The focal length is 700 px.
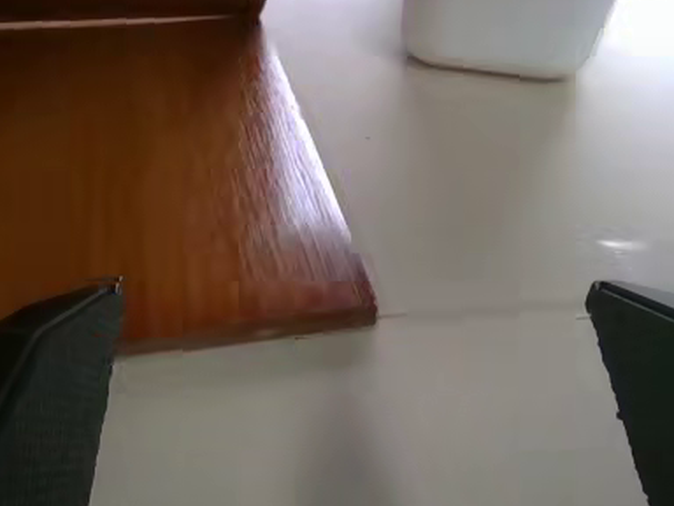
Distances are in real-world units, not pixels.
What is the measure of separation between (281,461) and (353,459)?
0.057 feet

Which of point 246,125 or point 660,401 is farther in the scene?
point 246,125

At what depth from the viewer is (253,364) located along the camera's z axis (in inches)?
7.30

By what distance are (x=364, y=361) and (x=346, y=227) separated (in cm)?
5.5

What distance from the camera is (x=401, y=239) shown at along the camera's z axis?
0.23m

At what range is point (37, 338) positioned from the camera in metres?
0.07

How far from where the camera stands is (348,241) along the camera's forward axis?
0.737ft

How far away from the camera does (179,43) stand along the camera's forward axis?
0.31 meters

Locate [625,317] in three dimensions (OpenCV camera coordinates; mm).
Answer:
(39, 9, 97)

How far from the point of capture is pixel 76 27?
31.3 cm

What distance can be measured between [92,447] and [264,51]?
258mm

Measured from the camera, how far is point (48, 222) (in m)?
0.21

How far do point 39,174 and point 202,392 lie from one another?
0.11m

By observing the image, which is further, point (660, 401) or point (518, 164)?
point (518, 164)

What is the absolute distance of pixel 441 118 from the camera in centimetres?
29.6

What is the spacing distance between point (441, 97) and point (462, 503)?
0.645ft

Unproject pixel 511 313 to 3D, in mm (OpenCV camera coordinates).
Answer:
(52, 18, 210)

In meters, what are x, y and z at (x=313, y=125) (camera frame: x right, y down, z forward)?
(-0.010, -0.051, 0.275)

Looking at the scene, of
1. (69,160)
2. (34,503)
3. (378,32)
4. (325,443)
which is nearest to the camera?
(34,503)

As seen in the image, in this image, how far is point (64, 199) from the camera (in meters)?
0.22

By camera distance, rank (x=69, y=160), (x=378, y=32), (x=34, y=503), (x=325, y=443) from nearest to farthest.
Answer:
1. (x=34, y=503)
2. (x=325, y=443)
3. (x=69, y=160)
4. (x=378, y=32)

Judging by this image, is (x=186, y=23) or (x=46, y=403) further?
(x=186, y=23)

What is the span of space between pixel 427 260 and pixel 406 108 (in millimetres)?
99
